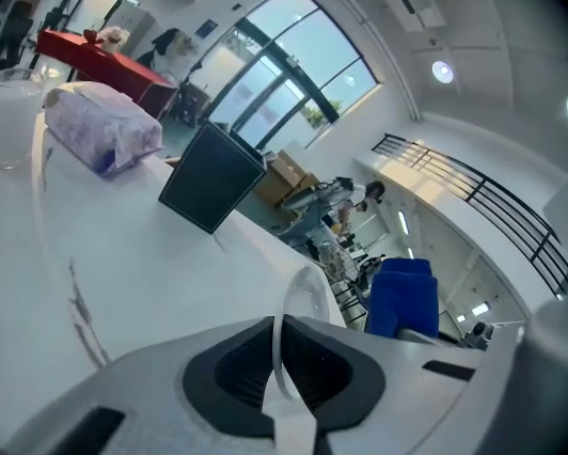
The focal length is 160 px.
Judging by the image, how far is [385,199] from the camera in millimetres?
4765

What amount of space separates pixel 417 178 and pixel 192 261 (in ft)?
12.98

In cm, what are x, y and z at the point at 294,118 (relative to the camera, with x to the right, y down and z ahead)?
(27.8, -275.4, 367.3)

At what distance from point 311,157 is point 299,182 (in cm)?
131.7

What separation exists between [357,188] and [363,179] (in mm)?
3641

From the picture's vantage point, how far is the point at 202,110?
298.4 centimetres

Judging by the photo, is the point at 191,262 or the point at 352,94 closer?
the point at 191,262

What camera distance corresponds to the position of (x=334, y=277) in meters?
1.48

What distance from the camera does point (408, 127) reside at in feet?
11.96

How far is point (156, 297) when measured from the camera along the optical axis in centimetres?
11.9

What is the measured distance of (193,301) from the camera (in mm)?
132

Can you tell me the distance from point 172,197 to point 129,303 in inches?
5.06

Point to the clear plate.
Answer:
[310, 291]

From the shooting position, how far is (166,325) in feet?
0.38

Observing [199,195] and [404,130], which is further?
[404,130]

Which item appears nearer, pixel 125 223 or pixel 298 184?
pixel 125 223

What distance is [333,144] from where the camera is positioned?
399.7 centimetres

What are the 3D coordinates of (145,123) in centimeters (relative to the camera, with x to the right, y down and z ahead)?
(-16.9, -13.4, 14.3)
